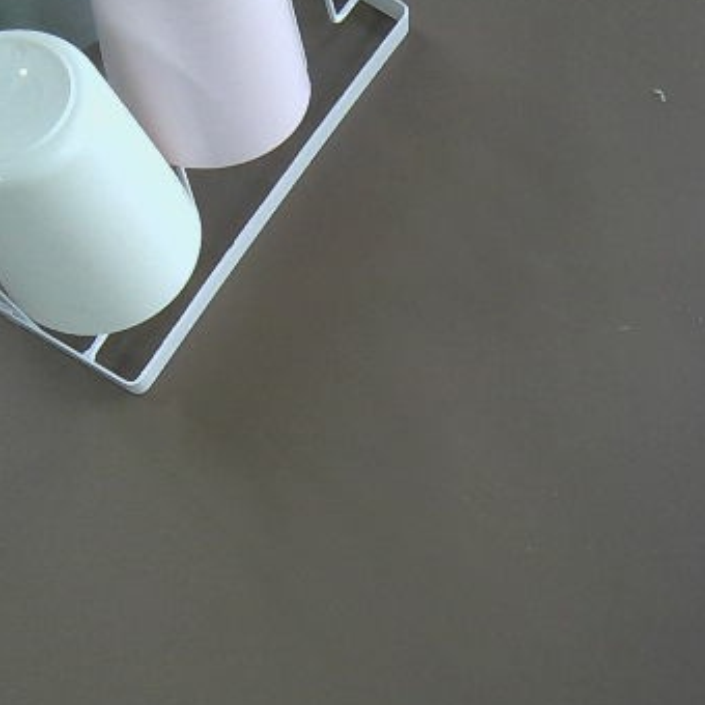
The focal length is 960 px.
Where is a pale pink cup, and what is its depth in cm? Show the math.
Position in the image: (191, 3)
Opposite edges: (102, 53), (293, 15)
Apparent size = √((293 − 102)² + (53 − 15)²) = 195 px
Physical size ≈ 6.7 cm
Distance from the camera = focal length × physical size / apparent size = 960 × 6.7 / 195 = 33.0 cm
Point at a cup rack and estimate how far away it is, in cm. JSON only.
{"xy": [353, 23], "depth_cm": 48.1}
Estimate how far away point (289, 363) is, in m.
0.435
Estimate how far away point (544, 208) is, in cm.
45.9
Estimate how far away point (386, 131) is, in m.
0.467
